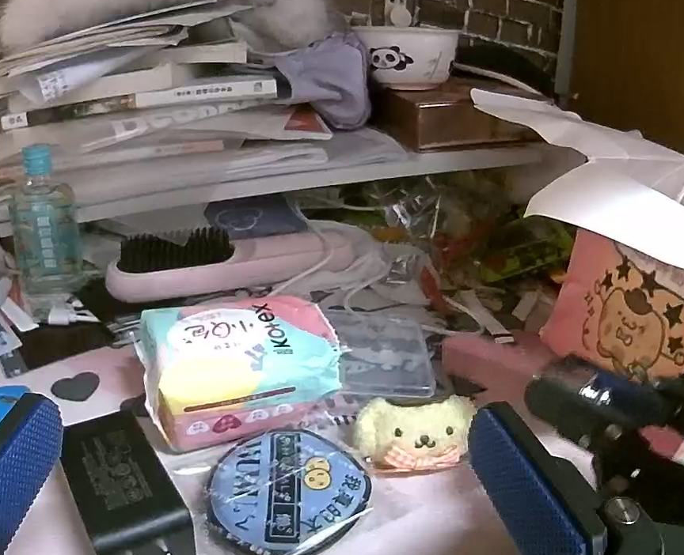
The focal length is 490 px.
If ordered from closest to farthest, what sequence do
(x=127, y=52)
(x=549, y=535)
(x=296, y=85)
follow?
1. (x=549, y=535)
2. (x=127, y=52)
3. (x=296, y=85)

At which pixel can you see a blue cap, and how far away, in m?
(38, 160), 0.280 m

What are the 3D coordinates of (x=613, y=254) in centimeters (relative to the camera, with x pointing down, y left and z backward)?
(-1.3, -17.7, -28.1)

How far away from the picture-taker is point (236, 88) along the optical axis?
38.5 centimetres

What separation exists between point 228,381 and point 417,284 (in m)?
0.22

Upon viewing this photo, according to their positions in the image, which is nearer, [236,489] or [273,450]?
[236,489]

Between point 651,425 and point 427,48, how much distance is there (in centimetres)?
37.4

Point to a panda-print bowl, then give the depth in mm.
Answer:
(408, 56), 426 mm

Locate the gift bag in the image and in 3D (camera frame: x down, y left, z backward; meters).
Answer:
(649, 317), at (0.025, -0.187, -0.250)

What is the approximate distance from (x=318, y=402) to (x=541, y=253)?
29.0 cm

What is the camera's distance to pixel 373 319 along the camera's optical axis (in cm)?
35.2

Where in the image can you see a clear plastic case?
(384,356)

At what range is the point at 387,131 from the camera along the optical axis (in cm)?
47.6

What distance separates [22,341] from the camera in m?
0.27

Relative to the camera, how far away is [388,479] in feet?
0.74

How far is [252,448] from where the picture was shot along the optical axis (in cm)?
21.1

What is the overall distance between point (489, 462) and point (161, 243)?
28.7 cm

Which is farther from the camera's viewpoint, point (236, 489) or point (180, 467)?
point (180, 467)

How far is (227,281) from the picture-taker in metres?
0.35

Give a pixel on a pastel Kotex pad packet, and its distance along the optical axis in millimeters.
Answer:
(237, 368), 210 millimeters

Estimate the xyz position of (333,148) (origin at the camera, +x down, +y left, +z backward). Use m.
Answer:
(-0.112, 0.006, -0.414)

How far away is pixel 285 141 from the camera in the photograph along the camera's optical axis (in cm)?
39.7
